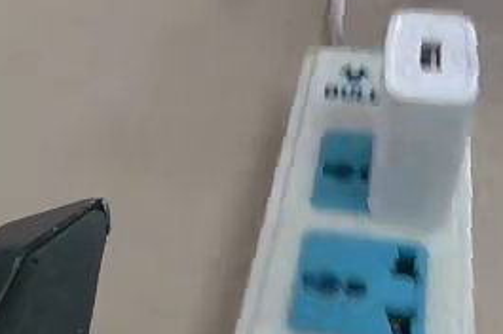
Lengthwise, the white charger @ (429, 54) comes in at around 5.8 centimetres.
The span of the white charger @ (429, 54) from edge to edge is 2.2 centimetres.
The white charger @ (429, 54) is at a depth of 19.0 centimetres.
